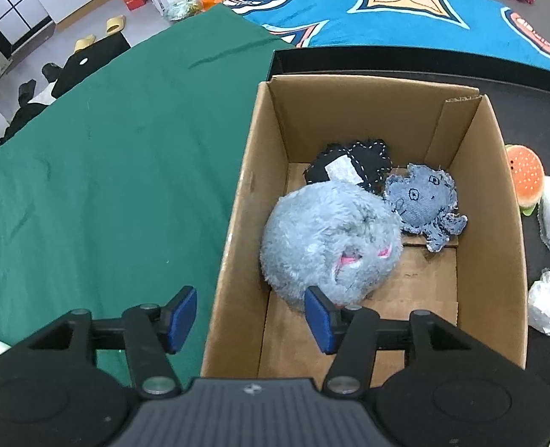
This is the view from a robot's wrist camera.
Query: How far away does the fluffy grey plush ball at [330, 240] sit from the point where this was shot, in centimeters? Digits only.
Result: 16.0
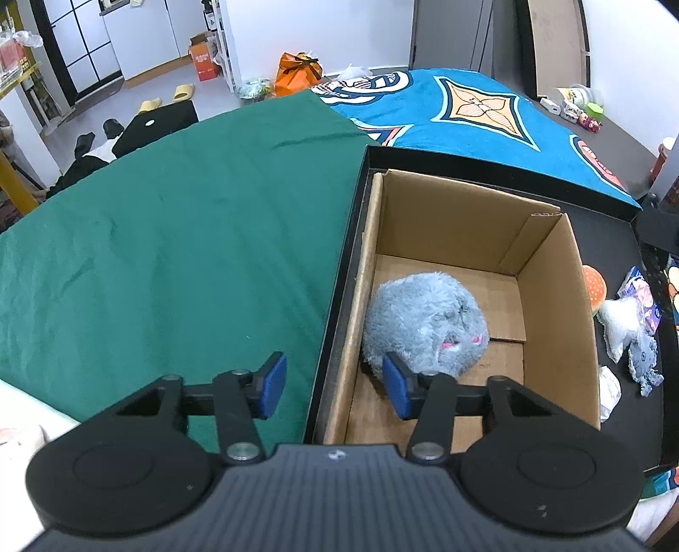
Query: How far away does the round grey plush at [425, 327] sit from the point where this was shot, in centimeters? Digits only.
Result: 16.6
